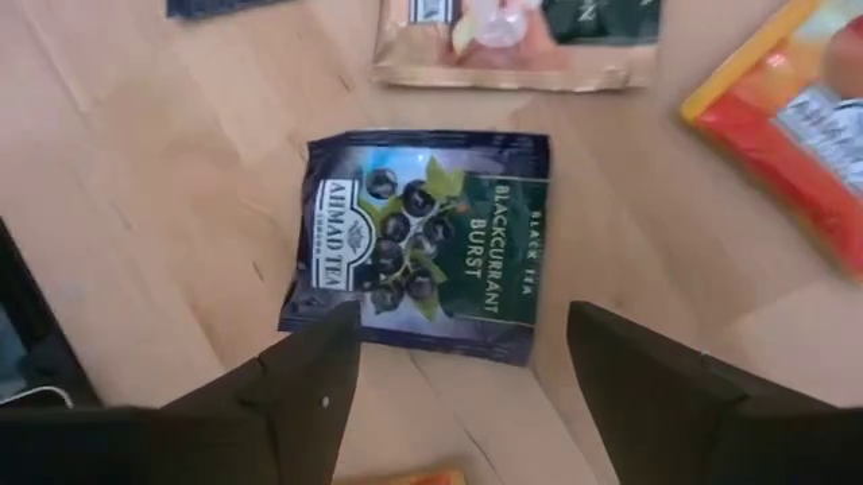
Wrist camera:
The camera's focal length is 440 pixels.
Would you mind estimating how wide the dark blue tea sachet is?
1. 24.6 centimetres
2. 45.2 centimetres
3. 7.2 centimetres
4. 13.3 centimetres
=> 3
So how far away from us is the dark blue tea sachet in this picture?
1. 39.0 centimetres
2. 68.8 centimetres
3. 12.6 centimetres
4. 22.2 centimetres
=> 3
